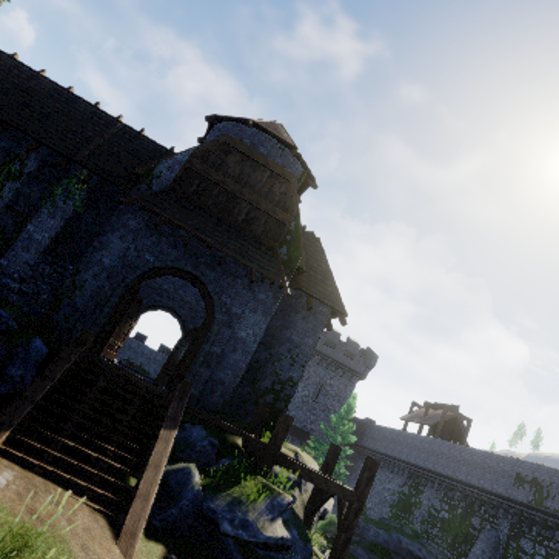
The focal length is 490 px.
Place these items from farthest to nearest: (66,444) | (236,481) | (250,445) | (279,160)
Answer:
(279,160) → (250,445) → (236,481) → (66,444)

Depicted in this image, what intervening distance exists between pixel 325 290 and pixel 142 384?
9.86m

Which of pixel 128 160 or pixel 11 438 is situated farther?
pixel 128 160

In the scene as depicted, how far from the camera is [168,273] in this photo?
17.2 meters

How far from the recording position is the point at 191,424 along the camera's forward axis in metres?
15.3

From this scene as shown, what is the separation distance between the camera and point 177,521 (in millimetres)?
11223

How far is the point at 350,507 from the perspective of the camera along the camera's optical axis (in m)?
15.0

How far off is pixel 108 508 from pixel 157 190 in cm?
1052

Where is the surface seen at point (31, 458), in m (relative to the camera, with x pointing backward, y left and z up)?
(-10.10, 4.60, -3.27)

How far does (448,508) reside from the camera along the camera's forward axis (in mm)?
39018

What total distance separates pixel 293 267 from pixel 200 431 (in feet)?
21.9

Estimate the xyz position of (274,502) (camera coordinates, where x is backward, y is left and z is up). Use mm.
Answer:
(-12681, 45, -5321)

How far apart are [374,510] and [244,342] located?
38017mm

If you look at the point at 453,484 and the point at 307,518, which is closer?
the point at 307,518

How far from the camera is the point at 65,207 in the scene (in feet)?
63.4

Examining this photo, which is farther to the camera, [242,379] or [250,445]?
[242,379]

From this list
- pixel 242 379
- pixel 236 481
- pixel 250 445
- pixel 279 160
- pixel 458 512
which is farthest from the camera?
pixel 458 512

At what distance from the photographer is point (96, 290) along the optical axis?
1646 cm

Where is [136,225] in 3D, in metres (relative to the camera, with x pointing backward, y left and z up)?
(-17.08, 4.80, 1.93)

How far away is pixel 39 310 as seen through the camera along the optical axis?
1850cm

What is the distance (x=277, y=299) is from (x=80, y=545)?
1057 centimetres

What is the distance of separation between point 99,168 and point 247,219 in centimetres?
646

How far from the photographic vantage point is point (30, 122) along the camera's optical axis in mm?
19455
